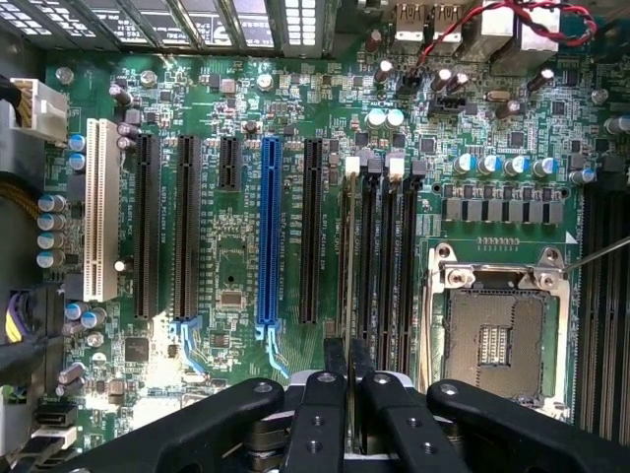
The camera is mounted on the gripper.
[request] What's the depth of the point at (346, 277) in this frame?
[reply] I'd say 19.4 centimetres.
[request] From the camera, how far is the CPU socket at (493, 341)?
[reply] I'd estimate 19.7 centimetres.
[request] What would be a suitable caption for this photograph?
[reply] A black robotic gripper reaches over the interior of an open computer.
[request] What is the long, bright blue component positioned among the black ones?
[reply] An expansion card slot
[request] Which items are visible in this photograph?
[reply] Motherboard, expansion slots, memory slots, CPU socket, capacitors, cables, gripper
